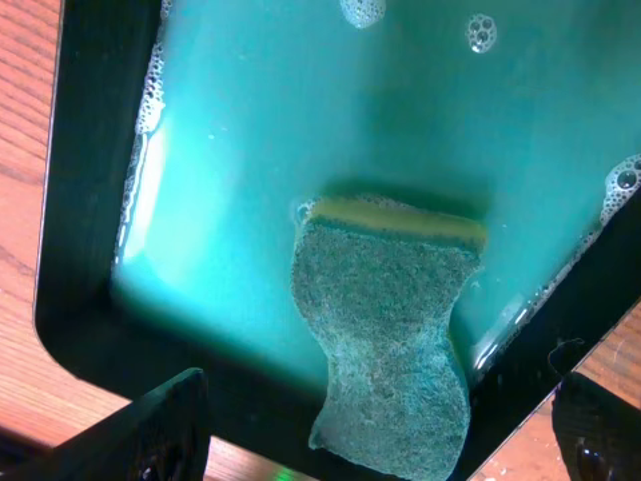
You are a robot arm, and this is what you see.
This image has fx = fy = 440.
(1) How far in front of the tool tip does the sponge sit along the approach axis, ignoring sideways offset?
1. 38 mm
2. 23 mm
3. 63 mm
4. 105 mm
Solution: 3
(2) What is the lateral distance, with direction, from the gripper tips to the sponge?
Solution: 2 mm to the right
